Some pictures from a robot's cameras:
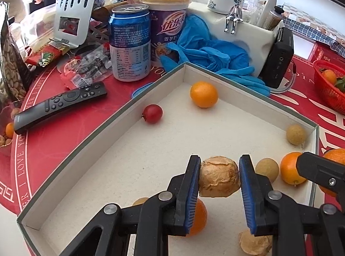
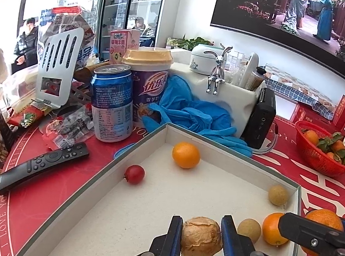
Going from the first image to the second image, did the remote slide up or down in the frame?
down
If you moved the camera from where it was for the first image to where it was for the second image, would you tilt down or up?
up
